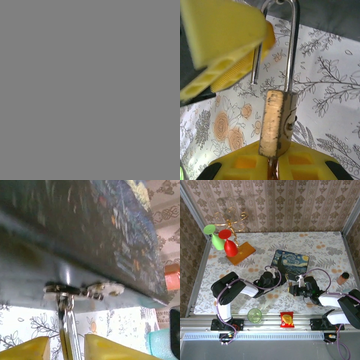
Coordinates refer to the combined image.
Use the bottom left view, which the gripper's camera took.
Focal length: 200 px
(1) How far away is the small orange bottle @ (175, 277) from the hand's fingertips in centimeters? No need to be exact. Leave out the unit.
Solution: 36
(2) Distance of the metal clasp @ (82, 289) from the gripper fingertips in centimeters? No need to be exact. Leave out the unit.
Solution: 3
